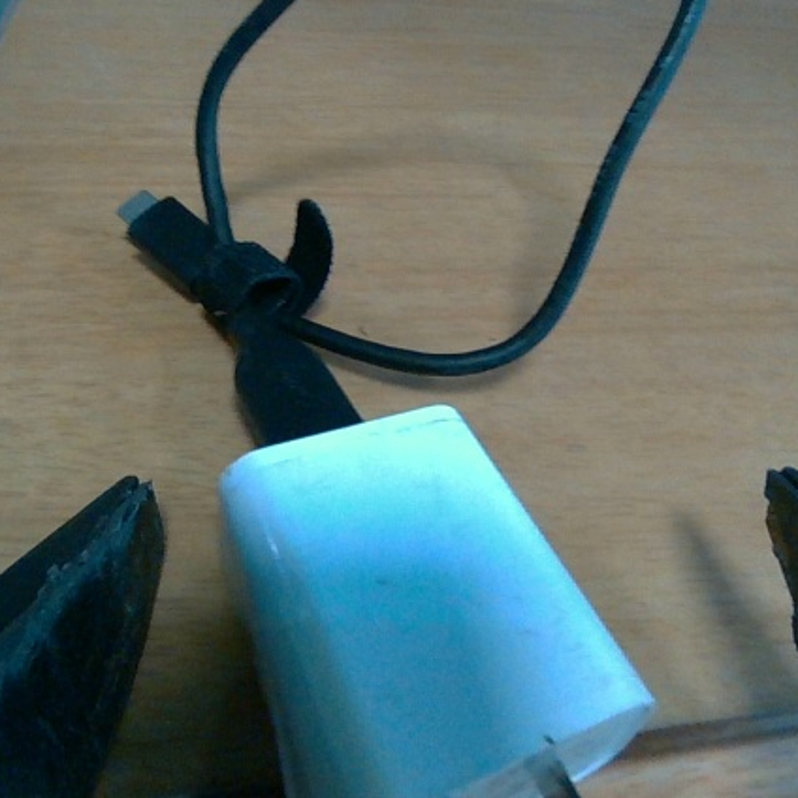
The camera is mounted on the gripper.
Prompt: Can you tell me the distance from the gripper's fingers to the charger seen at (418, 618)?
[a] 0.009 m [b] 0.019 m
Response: [b]

